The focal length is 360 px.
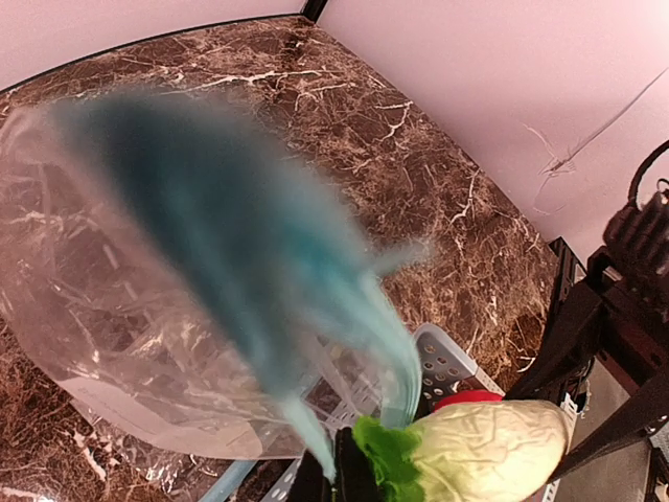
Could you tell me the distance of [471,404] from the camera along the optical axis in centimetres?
12.3

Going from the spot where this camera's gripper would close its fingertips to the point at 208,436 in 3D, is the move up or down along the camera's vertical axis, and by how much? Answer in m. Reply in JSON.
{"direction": "down", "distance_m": 0.079}

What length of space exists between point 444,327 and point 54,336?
37.7cm

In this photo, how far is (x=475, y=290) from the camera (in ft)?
1.417

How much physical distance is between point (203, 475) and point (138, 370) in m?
0.090

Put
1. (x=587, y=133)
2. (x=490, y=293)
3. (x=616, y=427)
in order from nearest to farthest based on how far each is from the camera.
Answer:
(x=616, y=427)
(x=490, y=293)
(x=587, y=133)

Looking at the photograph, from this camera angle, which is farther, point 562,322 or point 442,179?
point 442,179

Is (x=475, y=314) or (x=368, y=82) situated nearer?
(x=475, y=314)

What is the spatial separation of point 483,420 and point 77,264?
29.7cm

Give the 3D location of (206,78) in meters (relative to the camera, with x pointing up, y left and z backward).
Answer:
(0.225, 0.154, -0.411)

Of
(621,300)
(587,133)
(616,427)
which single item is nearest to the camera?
(616,427)

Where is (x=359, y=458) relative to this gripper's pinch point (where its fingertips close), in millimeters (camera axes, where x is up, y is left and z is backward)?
(7, -5, 19)

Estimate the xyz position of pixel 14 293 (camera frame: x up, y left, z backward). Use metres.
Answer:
(-0.032, 0.247, -0.208)

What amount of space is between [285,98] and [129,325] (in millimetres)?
353

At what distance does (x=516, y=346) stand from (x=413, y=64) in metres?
0.552

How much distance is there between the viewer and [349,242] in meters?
0.379

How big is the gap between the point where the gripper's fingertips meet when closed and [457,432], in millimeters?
48

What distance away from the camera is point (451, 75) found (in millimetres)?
604

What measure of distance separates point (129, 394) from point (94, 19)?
44.5cm

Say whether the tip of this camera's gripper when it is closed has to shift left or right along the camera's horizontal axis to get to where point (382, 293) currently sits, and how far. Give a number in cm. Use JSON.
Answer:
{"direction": "right", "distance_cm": 5.6}

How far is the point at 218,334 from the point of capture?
0.893 ft

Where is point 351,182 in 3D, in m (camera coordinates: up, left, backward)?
(0.084, -0.032, -0.427)

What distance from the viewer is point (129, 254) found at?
268mm

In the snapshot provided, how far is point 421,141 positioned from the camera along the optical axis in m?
0.549

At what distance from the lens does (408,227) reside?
432 millimetres

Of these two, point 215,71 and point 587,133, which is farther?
point 587,133

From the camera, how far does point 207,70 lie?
0.419m
